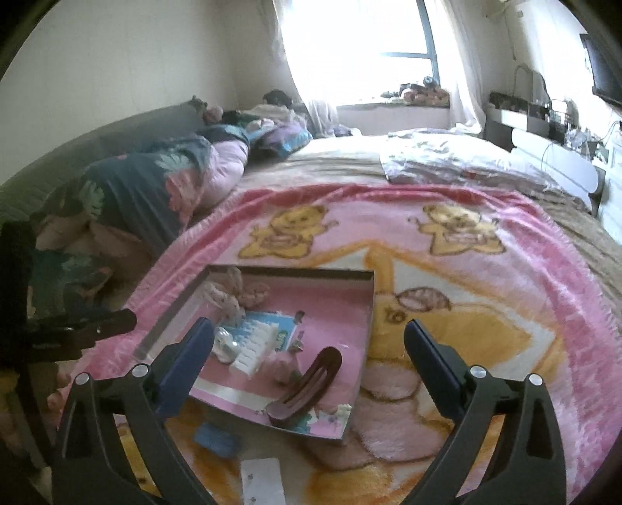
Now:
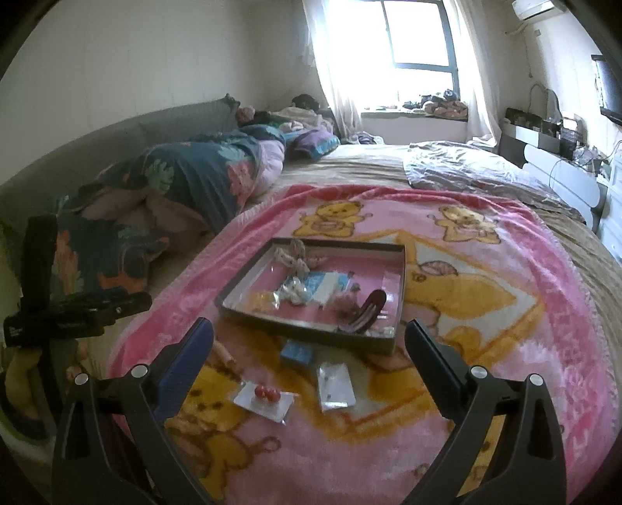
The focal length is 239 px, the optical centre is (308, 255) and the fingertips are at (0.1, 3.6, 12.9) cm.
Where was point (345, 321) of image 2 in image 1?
[283, 392]
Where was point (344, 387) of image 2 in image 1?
[273, 490]
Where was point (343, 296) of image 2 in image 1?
[276, 362]
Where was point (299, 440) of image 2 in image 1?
out of view
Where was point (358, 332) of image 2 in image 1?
[296, 415]
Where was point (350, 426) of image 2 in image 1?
out of view
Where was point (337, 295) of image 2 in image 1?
[269, 359]
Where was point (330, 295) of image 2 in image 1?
[264, 354]
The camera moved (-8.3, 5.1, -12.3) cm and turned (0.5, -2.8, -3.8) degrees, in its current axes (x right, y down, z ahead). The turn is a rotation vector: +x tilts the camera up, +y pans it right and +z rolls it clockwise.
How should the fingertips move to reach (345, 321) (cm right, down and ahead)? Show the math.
In image 1: (283, 392)
Lens distortion: too large to triangulate
Depth: about 35.4 cm
Right of the camera: about 5.7 cm
Down from the camera: about 10.0 cm
From the fingertips = (right, down, depth) - fingertips = (5.7, 10.0, 35.4) - (0.1, 3.6, 12.9) = (5.6, 6.4, 22.5) cm
If I closed now, would that point be between the fingertips? no
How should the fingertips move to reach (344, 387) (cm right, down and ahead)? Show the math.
In image 1: (273, 490)
Lens distortion: too large to triangulate
Depth: about 25.4 cm
Right of the camera: about 4.4 cm
Down from the camera: about 15.8 cm
From the fingertips = (right, down, depth) - fingertips = (4.4, 15.8, 25.4) - (0.1, 3.6, 12.9) = (4.3, 12.2, 12.5) cm
If I closed now, would that point be between the fingertips? no
